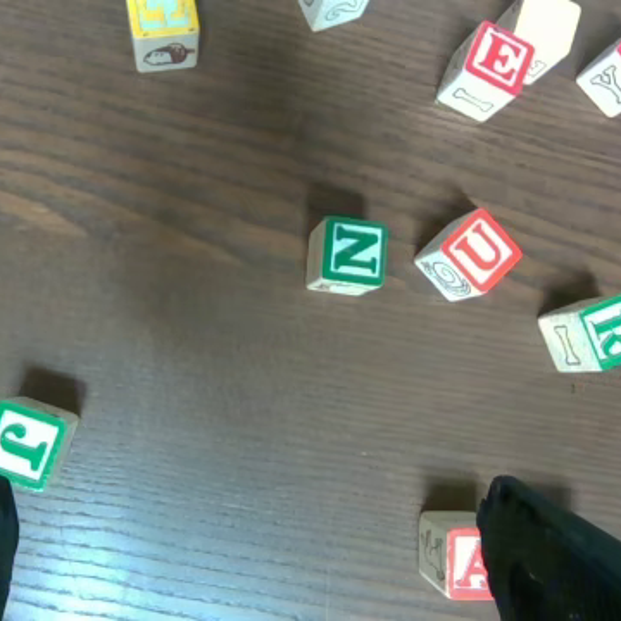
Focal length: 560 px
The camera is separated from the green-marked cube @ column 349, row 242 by 25.0 centimeters.
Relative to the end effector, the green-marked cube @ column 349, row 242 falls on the right.
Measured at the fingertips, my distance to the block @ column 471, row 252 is 20.2 centimeters.
